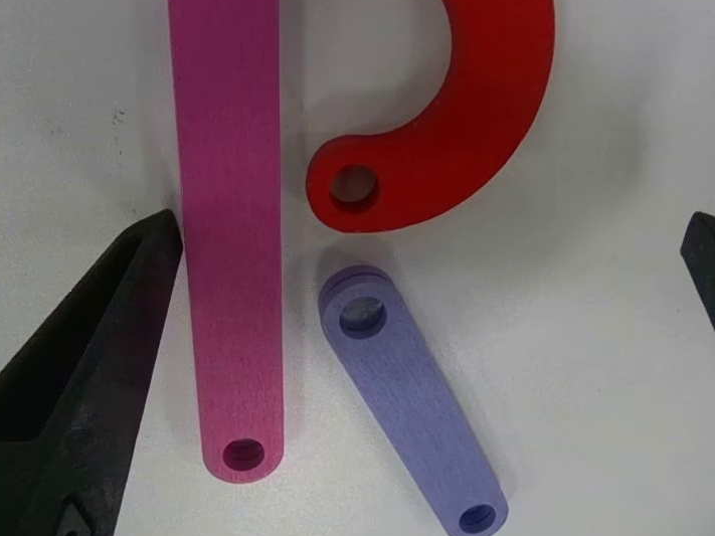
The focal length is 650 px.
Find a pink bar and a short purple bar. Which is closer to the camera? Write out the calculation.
Pink bar: pixel (224, 207), depth ≈ 11.9 cm
Short purple bar: pixel (414, 409), depth ≈ 15.2 cm
Comparison: 11.9 < 15.2
Closer: pink bar
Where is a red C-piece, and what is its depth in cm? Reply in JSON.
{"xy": [475, 86], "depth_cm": 12.4}
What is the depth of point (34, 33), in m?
0.11
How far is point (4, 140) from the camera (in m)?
0.12
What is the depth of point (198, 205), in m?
0.12
